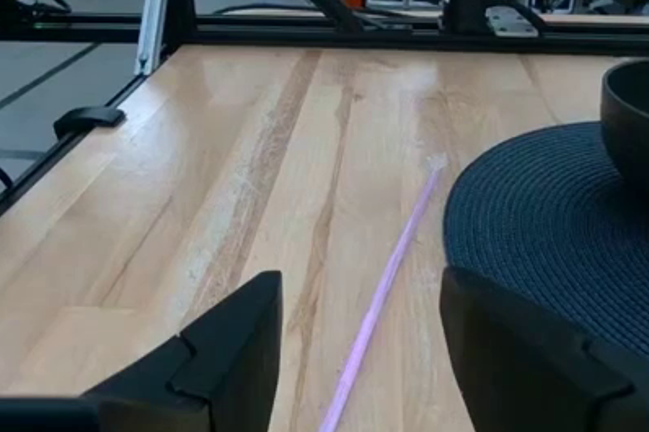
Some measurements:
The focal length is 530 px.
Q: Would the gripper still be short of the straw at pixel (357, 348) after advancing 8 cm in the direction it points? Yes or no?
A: yes
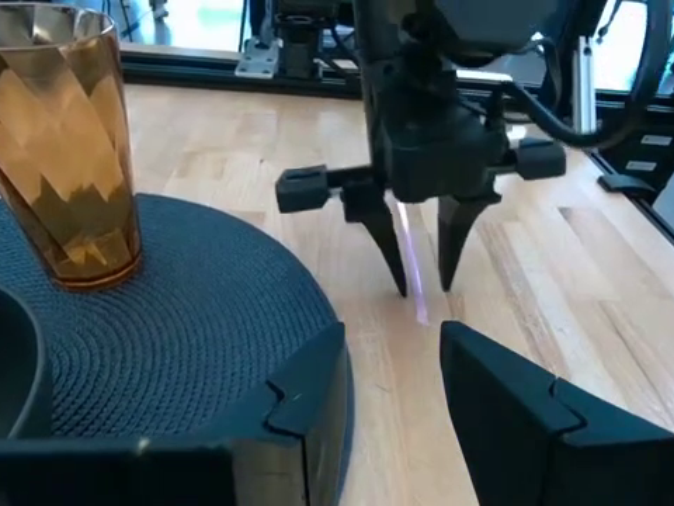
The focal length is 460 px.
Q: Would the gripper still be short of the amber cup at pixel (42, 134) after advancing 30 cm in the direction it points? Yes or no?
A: no
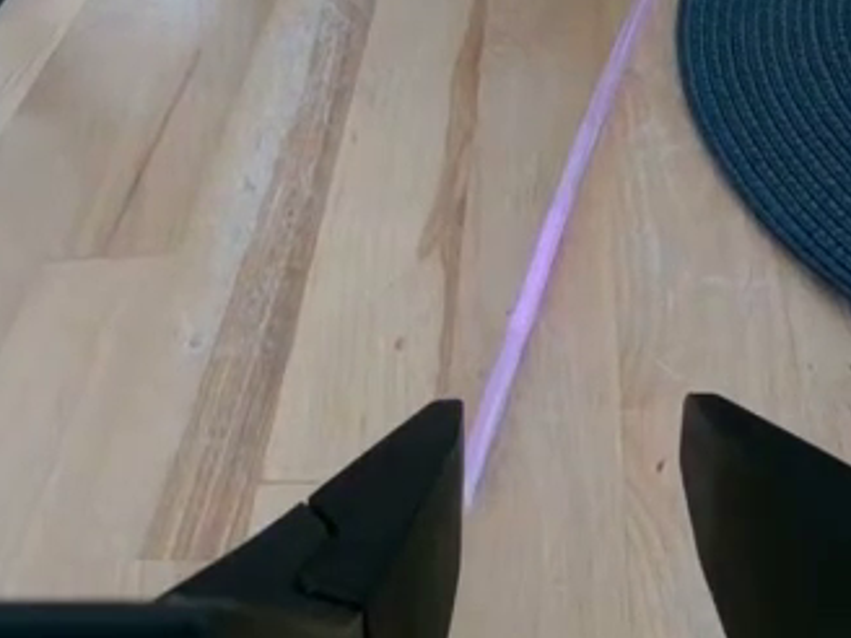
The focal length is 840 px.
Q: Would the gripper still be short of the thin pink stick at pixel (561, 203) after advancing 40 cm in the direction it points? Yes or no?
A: no
